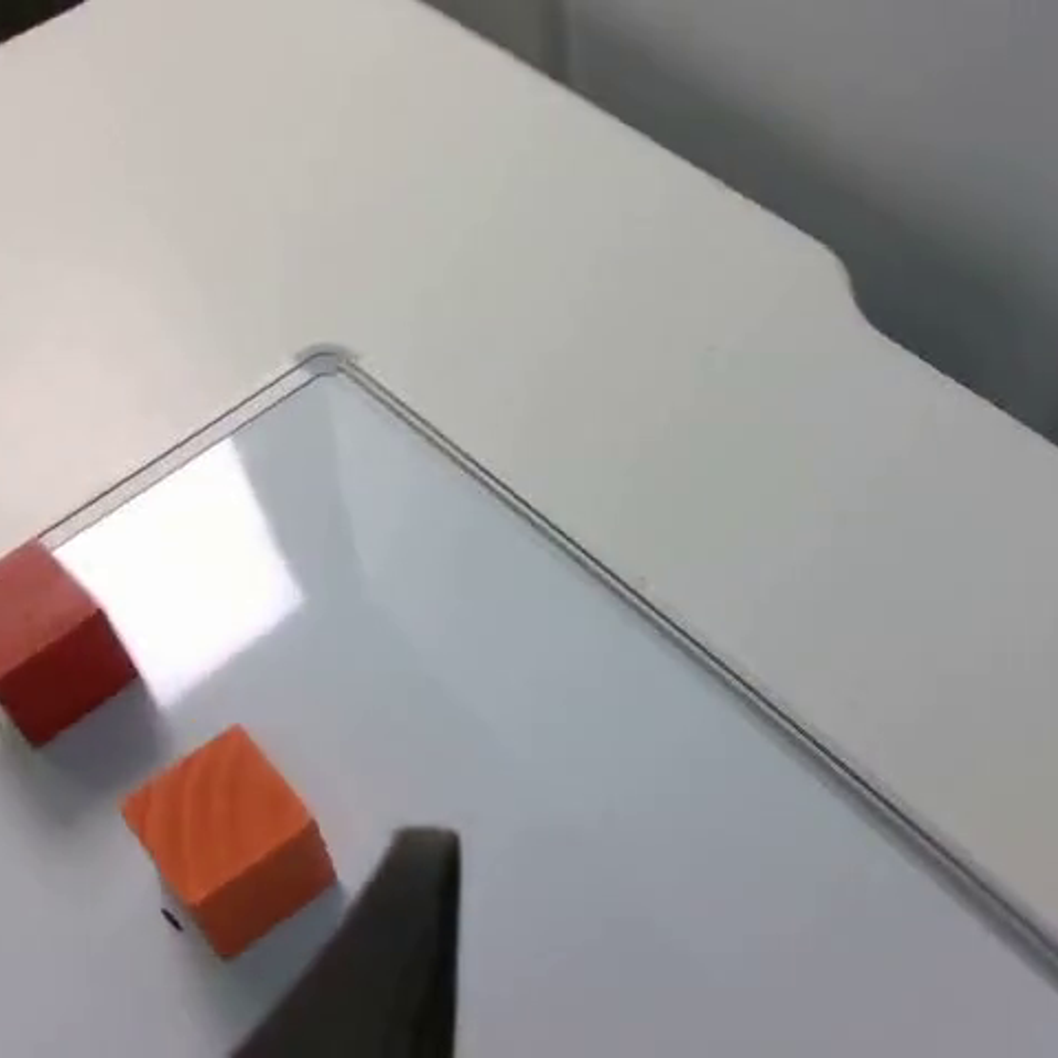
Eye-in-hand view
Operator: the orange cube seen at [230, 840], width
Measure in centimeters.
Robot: Approximately 5 centimeters
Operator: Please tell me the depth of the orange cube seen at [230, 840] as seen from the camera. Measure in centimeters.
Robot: Approximately 44 centimeters
